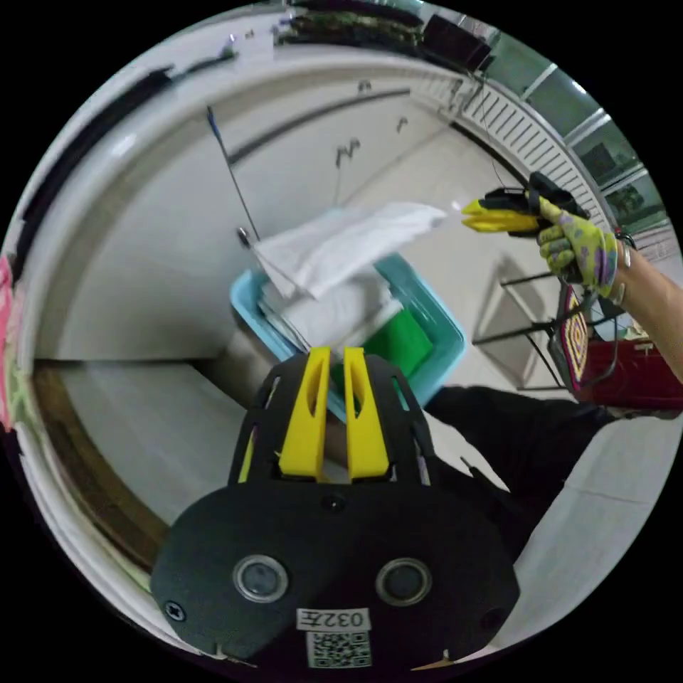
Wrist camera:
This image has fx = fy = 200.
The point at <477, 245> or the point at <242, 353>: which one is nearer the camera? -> point at <242, 353>
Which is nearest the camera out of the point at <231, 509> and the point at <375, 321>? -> point at <231, 509>
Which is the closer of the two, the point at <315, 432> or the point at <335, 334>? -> point at <315, 432>
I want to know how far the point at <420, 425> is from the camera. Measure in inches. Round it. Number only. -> 3
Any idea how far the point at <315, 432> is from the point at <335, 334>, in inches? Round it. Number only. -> 20
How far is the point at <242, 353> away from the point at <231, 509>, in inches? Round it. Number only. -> 32
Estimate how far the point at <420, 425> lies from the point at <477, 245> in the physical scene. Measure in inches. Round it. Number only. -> 50
